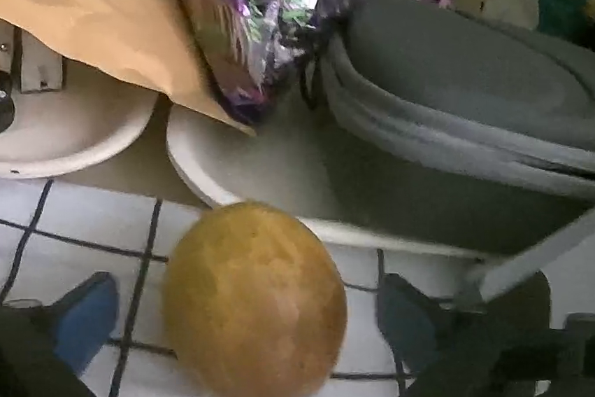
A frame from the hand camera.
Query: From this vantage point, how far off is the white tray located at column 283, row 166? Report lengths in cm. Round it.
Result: Depth: 22 cm.
